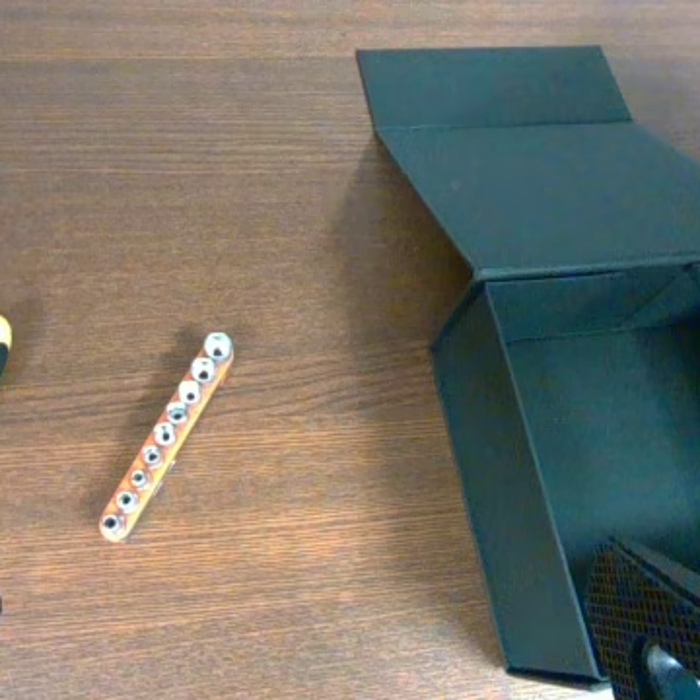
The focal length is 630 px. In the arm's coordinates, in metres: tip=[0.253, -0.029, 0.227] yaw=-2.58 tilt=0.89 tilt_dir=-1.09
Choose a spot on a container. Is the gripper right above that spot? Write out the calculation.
Container: pixel (588, 185)
Where the gripper would land: (248, 618)
Error right in the image ≈ 0.197 m
Error up in the image ≈ 0.244 m
Image right, in the arm's axes = (cos(yaw), sin(yaw)) = (cos(-2.58), sin(-2.58)) = (-0.846, -0.533)
Image up, in the arm's axes = (-sin(yaw), cos(yaw)) = (0.533, -0.846)
Move = error right × image right + error up × image up = 0.197 × (-0.846, -0.533) + 0.244 × (0.533, -0.846) = (-0.037, -0.311) m
New position = tip + move = (0.253, -0.029) + (-0.037, -0.311) = (0.216, -0.340) m
Distance to move = √((-0.037)² + (-0.311)²) = 0.313 m
Lined up (within 0.02 m)? 0.313 ≥ 0.02, so no
